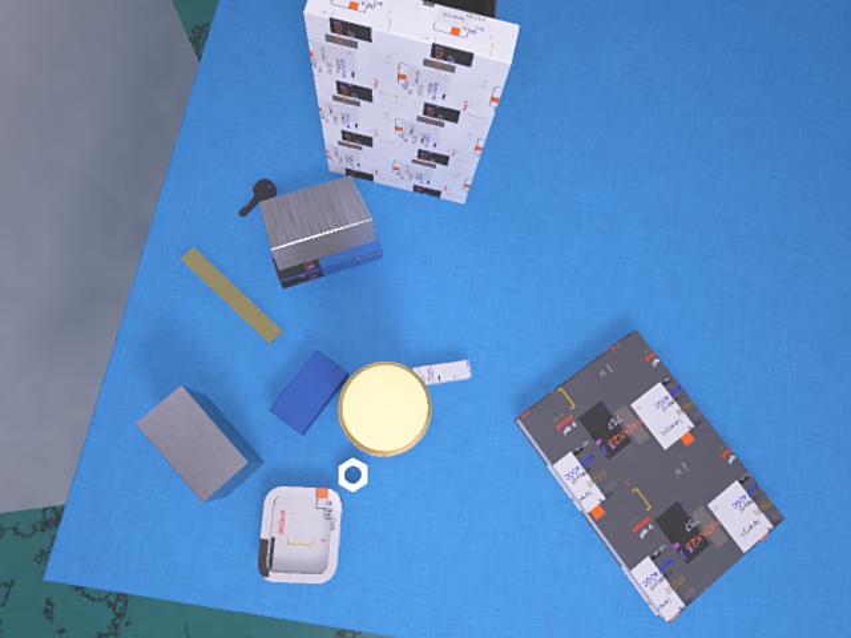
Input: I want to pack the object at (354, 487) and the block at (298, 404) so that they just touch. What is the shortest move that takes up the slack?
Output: 4.5 centimeters
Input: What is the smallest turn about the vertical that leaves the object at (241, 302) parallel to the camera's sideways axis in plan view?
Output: 42 deg
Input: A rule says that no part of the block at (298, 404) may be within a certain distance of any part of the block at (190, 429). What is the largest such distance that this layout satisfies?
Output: 3.5 centimeters
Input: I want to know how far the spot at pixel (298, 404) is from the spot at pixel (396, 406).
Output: 12.3 centimeters
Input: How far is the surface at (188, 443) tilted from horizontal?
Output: 0 deg
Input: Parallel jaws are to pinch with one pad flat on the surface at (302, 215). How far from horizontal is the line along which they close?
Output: 58 deg
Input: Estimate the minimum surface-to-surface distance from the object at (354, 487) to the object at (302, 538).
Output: 0.8 centimeters
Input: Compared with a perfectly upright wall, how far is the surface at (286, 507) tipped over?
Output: 90 deg
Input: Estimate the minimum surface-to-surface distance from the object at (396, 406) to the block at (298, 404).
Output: 1.4 centimeters
